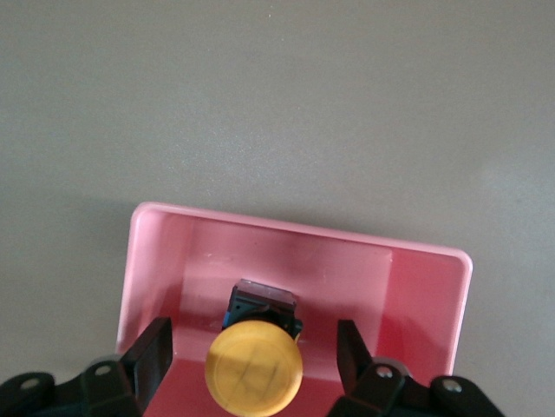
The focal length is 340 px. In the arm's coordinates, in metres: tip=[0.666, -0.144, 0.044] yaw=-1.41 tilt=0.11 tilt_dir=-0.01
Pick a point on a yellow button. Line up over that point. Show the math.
Yellow button: at (254, 364)
Where the gripper would land: (257, 332)
Error right in the picture ≈ 0.000 m
Error up in the picture ≈ 0.001 m
Picture right, in the arm's axes = (cos(yaw), sin(yaw)) = (cos(-1.41), sin(-1.41)) = (0.160, -0.987)
Picture up, in the arm's axes = (-sin(yaw), cos(yaw)) = (0.987, 0.160)
Move = error right × picture right + error up × picture up = 0.000 × (0.160, -0.987) + 0.001 × (0.987, 0.160) = (0.001, 0.000) m
Target = tip + move = (0.666, -0.144) + (0.001, 0.000) = (0.667, -0.144) m
Length of the move = √(0.001² + 0.000²) = 0.001 m
Lined up before moving (within 0.02 m)? 0.001 < 0.02, so yes
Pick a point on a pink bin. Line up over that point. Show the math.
Pink bin: at (295, 238)
Where the gripper would land: (257, 332)
Error right in the picture ≈ 0.023 m
Error up in the picture ≈ 0.042 m
Picture right, in the arm's axes = (cos(yaw), sin(yaw)) = (cos(-1.41), sin(-1.41)) = (0.160, -0.987)
Picture up, in the arm's axes = (-sin(yaw), cos(yaw)) = (0.987, 0.160)
Move = error right × picture right + error up × picture up = 0.023 × (0.160, -0.987) + 0.042 × (0.987, 0.160) = (0.045, -0.016) m
Target = tip + move = (0.666, -0.144) + (0.045, -0.016) = (0.711, -0.160) m
Length of the move = √(0.045² + (-0.016)²) = 0.048 m
Lined up before moving (within 0.02 m)? 0.048 ≥ 0.02, so no
